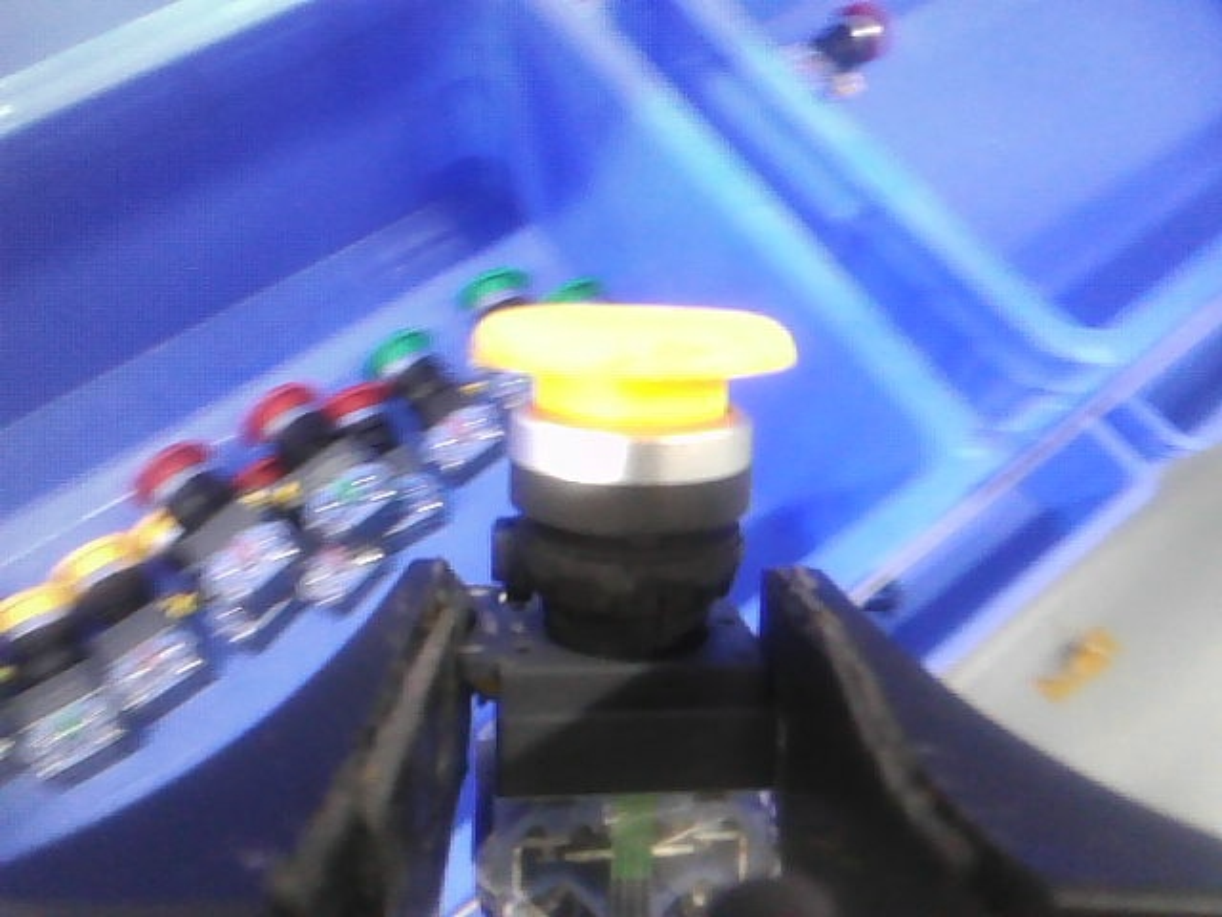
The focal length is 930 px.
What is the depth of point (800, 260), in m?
0.34
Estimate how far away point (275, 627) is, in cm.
42.6
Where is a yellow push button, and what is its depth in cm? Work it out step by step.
Position in the image: (613, 367)
Endpoints: (491, 366), (785, 366)
Apparent size = 785 − 491 = 294 px
Real size ≈ 3.4 cm
Distance = focal length × real size ÷ apparent size = 930 × 3.4 ÷ 294 = 10.8 cm
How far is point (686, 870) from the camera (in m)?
0.11
